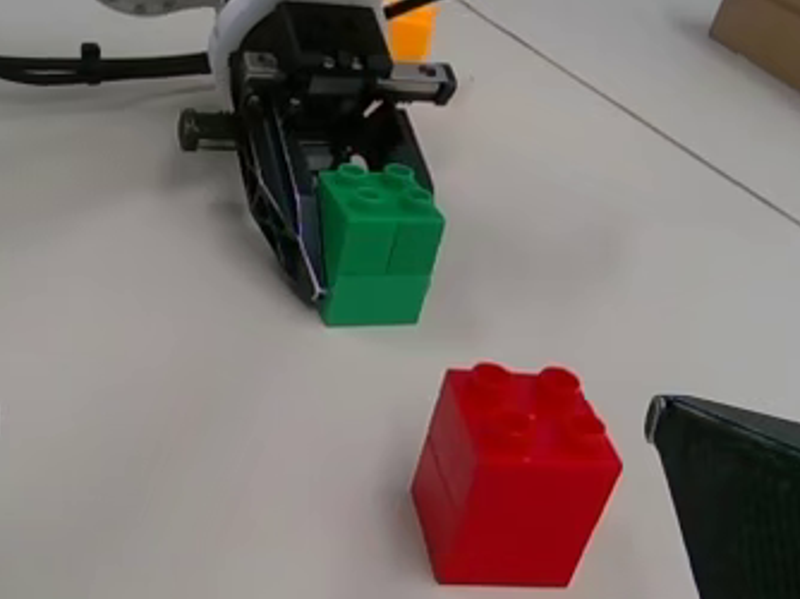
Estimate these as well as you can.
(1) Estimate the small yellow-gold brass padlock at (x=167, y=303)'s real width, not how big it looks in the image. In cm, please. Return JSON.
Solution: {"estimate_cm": null}
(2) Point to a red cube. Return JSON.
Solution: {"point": [518, 470]}
